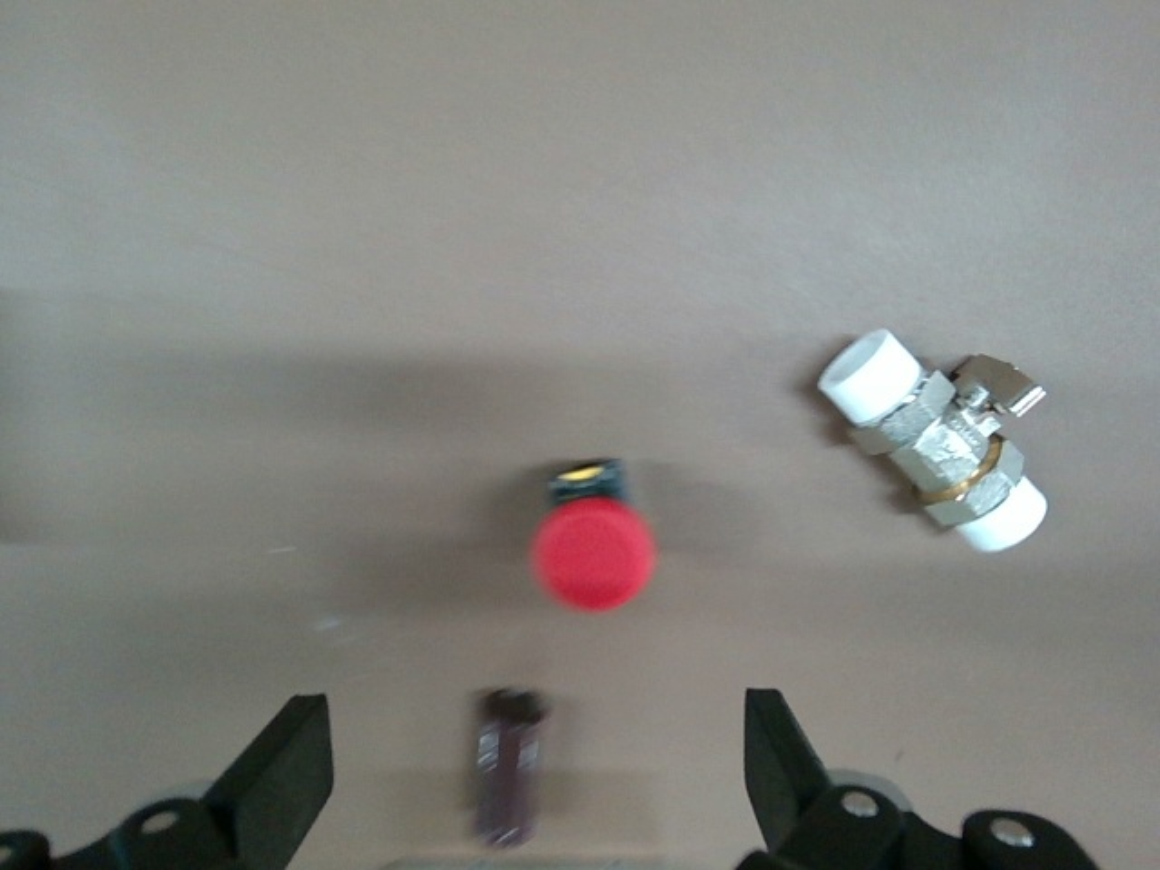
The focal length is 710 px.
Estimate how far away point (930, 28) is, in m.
0.265
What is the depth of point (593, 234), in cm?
28.1
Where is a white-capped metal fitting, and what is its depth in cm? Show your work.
Pixel: (932, 444)
Edge pixels: (866, 335), (1047, 511)
Size in the image = √((1047 - 866)² + (511 - 335)²) = 252 px
Actual size ≈ 10.0 cm
Distance = focal length × actual size / size in the image = 710 × 10.0 / 252 = 28.2 cm
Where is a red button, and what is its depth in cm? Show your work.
Pixel: (593, 550)
Edge pixels: (531, 554), (655, 554)
Size in the image = 655 - 531 = 124 px
Actual size ≈ 4.0 cm
Distance = focal length × actual size / size in the image = 710 × 4.0 / 124 = 22.9 cm
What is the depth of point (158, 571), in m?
0.308
